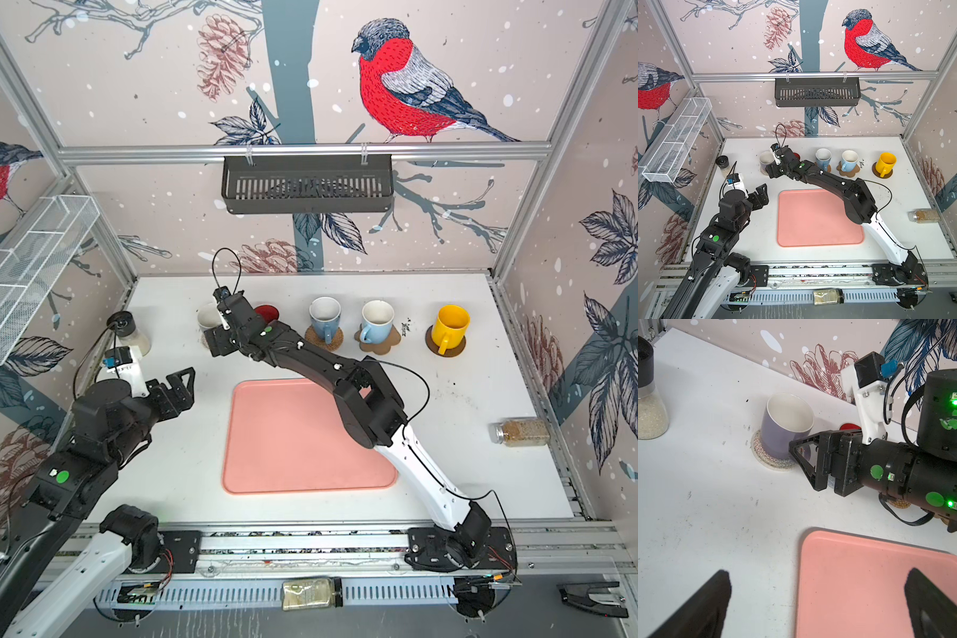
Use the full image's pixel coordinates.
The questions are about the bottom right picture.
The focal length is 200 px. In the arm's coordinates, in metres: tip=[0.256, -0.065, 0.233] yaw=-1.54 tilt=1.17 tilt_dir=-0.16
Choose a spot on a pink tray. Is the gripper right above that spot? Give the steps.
Pink tray: pixel (866, 598)
Spot straight below the gripper: (746, 610)
Offset right in the image ≈ 0.182 m
Offset up in the image ≈ 0.017 m
Image right, in the arm's axes = (cos(yaw), sin(yaw)) = (cos(-1.54), sin(-1.54)) = (0.031, -1.000)
Image up, in the arm's axes = (-sin(yaw), cos(yaw)) = (1.000, 0.031)
Move = offset right * image right + offset up * image up = 0.182 * (0.031, -1.000) + 0.017 * (1.000, 0.031) = (0.023, -0.181) m
New position = tip + move = (0.256, -0.065) + (0.023, -0.181) = (0.279, -0.246) m
Length of the move = sqrt(0.023^2 + (-0.181)^2) = 0.182 m
Lined up (within 0.02 m)? 0.182 >= 0.02, so no
